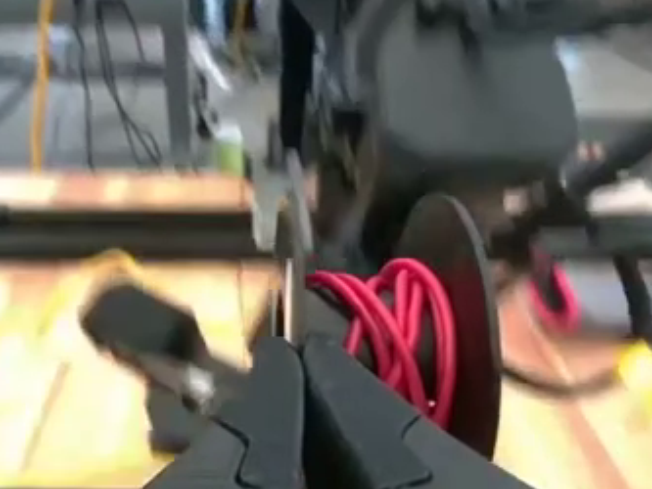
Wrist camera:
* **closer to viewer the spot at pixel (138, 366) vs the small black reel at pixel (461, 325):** The small black reel at pixel (461, 325).
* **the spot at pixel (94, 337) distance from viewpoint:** 9.1 inches.
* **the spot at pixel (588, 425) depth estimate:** 16.9 inches.
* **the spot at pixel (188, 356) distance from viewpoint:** 9.8 inches.
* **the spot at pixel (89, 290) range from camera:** 20.0 inches.
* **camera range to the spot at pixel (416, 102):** 8.2 inches.
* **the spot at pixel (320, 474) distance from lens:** 3.2 inches.
